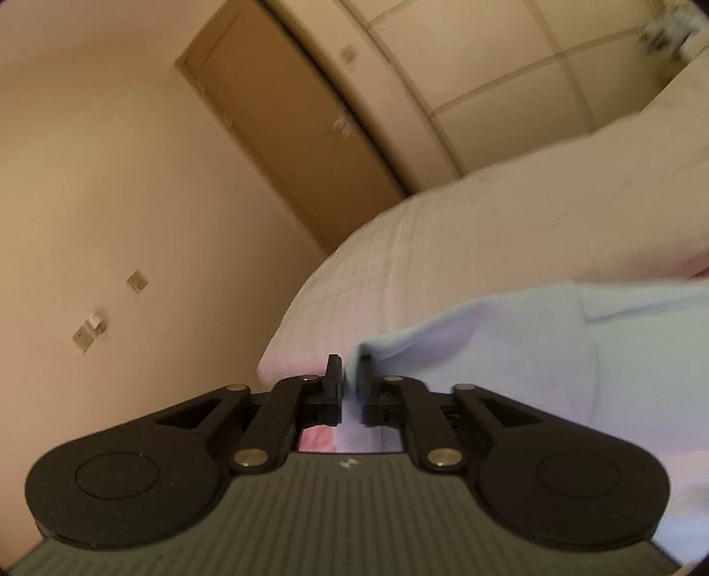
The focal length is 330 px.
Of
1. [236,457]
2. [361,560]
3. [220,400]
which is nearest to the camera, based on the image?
[361,560]

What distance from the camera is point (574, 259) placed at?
0.47 metres

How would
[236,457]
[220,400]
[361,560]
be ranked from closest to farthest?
[361,560]
[236,457]
[220,400]

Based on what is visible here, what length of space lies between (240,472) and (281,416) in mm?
24

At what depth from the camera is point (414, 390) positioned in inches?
3.79

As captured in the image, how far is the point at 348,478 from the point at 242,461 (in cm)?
2.2

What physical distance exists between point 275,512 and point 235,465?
16 millimetres

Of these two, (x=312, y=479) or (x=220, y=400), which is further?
(x=220, y=400)

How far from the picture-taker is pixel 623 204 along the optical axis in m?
0.46

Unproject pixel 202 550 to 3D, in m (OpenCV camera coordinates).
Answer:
(-0.022, 0.040, 0.035)

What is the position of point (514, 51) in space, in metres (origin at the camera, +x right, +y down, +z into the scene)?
(0.775, -1.102, 1.114)

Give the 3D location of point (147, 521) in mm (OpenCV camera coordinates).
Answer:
(-34, 40, 37)

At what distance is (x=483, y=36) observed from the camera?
1146 mm

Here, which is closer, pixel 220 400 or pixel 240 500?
pixel 240 500

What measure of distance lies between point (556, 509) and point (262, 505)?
0.172 feet

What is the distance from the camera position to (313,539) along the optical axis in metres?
0.04

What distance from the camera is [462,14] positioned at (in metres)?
1.11

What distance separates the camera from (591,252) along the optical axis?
17.97 inches

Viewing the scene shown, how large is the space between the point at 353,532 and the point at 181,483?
0.109ft

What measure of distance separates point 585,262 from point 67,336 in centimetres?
178.9

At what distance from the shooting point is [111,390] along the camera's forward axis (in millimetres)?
1176

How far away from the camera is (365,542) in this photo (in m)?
0.04

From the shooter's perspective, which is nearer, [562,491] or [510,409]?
[562,491]
